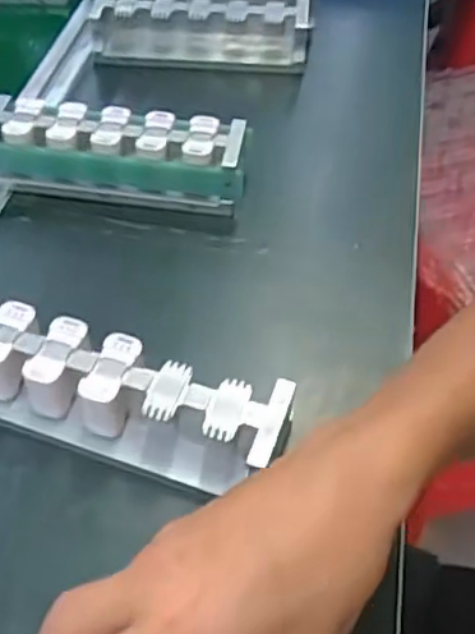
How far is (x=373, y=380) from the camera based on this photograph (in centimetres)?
50.6

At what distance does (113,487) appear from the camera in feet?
1.352

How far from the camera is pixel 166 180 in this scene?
1.774 ft

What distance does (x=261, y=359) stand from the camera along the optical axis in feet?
1.672

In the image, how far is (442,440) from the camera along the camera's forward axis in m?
0.317

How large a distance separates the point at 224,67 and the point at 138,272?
24.6 cm

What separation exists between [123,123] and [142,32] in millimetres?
169

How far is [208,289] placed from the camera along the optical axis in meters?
0.522

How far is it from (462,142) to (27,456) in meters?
0.735

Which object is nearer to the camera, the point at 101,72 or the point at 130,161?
the point at 130,161

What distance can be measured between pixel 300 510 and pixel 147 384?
13.8cm

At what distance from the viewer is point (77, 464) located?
1.380ft

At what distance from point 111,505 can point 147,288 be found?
0.166 metres

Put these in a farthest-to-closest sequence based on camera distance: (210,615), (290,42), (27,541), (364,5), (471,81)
(471,81) → (364,5) → (290,42) → (27,541) → (210,615)

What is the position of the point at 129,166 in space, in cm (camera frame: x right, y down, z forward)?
(-7.6, -10.6, 53.8)

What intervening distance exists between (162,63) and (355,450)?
469 millimetres

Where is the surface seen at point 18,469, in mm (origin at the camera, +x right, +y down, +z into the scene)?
(-119, 83, 424)

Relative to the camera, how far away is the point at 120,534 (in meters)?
0.400

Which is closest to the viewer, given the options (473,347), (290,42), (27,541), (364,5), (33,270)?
(473,347)

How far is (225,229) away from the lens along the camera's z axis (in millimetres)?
549

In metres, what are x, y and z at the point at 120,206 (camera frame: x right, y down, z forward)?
(-0.085, -0.080, 0.555)

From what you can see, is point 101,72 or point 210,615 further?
point 101,72

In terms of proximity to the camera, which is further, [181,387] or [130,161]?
[130,161]
